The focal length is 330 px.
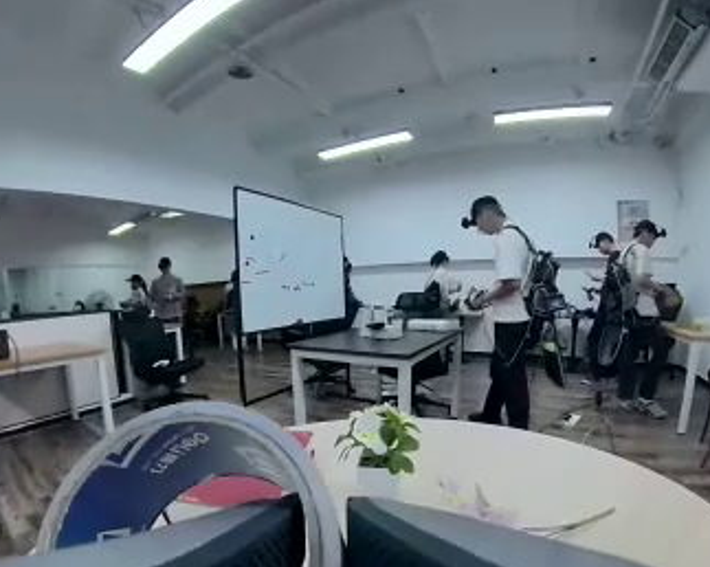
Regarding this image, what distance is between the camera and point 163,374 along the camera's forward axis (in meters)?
2.75

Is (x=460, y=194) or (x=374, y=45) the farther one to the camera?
(x=460, y=194)

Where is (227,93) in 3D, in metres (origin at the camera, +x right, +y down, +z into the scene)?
(-1.470, -2.328, 3.630)

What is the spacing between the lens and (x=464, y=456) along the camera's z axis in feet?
1.96

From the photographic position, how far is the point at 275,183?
520.2 cm

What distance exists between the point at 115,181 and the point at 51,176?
2.209ft

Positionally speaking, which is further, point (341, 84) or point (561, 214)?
point (561, 214)

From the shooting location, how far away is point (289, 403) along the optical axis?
9.819 ft

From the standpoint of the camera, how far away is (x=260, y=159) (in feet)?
16.19

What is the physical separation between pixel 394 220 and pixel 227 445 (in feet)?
17.51

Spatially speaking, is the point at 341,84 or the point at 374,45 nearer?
the point at 374,45

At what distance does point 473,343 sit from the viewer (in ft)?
15.13

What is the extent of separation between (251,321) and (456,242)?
372.6cm

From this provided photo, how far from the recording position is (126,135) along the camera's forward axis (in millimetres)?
3087

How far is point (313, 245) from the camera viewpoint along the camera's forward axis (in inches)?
101.98

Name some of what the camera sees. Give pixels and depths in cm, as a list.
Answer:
- roll (187, 480): 10.8 cm

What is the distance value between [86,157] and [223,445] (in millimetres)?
3953

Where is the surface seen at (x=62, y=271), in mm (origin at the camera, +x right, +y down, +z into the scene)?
(-3899, -291, 3546)
